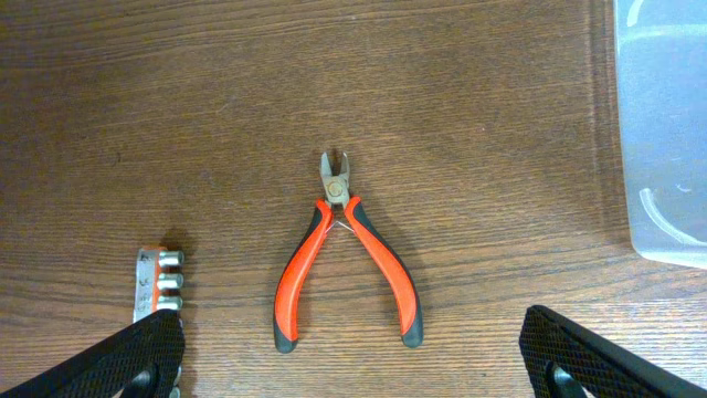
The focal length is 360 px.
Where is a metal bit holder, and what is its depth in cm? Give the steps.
Location: (158, 266)
Edge pixels: (136, 284), (181, 286)
Size in pixels = √((181 - 136)² + (286 - 284)²) = 45 px
Physical size ≈ 2.3 cm
Distance from the camera = focal length × physical size / size in pixels = 360 × 2.3 / 45 = 18.4 cm
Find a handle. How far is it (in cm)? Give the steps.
Location: (391, 265)
Edge pixels: (355, 197), (421, 342)
Size in pixels = √((421 - 355)² + (342 - 197)²) = 159 px
Physical size ≈ 8.0 cm
Distance from the camera = focal length × physical size / size in pixels = 360 × 8.0 / 159 = 18.1 cm
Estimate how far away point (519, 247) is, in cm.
18.6
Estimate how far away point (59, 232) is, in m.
0.224
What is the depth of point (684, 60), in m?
0.188
